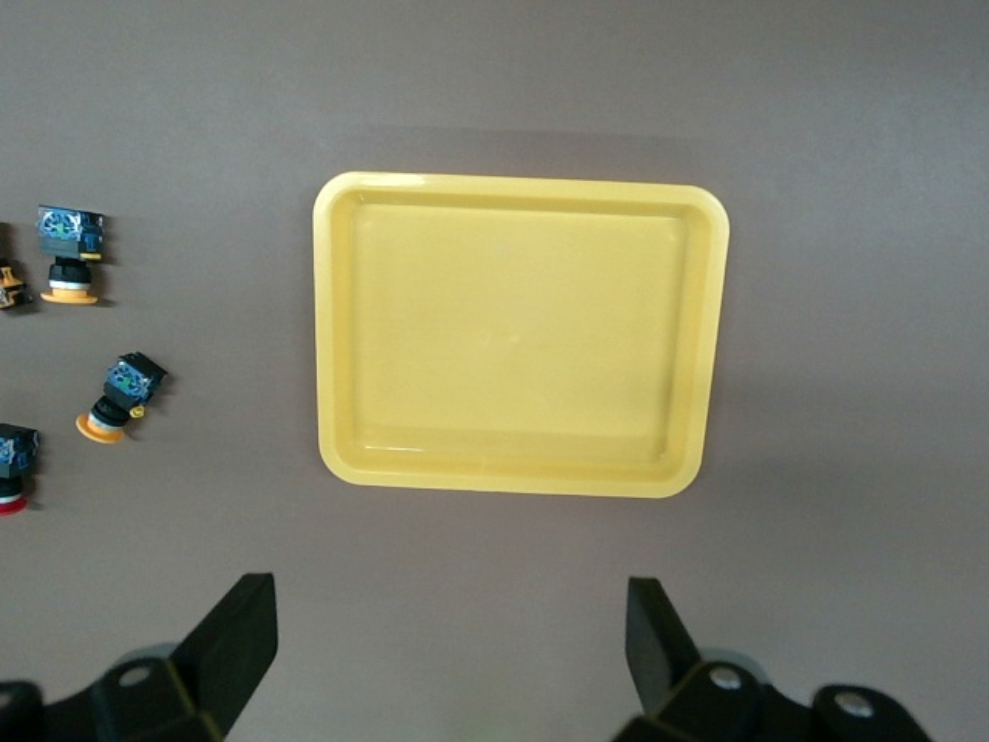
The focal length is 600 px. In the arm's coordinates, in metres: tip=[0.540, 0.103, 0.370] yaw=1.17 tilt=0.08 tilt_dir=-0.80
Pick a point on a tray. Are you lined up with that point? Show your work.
Tray: at (516, 328)
Spot straight below the gripper: (495, 360)
Offset right in the picture ≈ 0.018 m
Offset up in the picture ≈ 0.028 m
Picture right, in the arm's axes = (cos(yaw), sin(yaw)) = (cos(1.17), sin(1.17)) = (0.390, 0.921)
Picture up, in the arm's axes = (-sin(yaw), cos(yaw)) = (-0.921, 0.390)
Move = offset right * picture right + offset up * picture up = 0.018 * (0.390, 0.921) + 0.028 * (-0.921, 0.390) = (-0.019, 0.027) m
Target = tip + move = (0.540, 0.103) + (-0.019, 0.027) = (0.521, 0.130) m
Length of the move = sqrt((-0.019)^2 + 0.027^2) = 0.033 m
Lined up (within 0.02 m)? 0.033 >= 0.02, so no
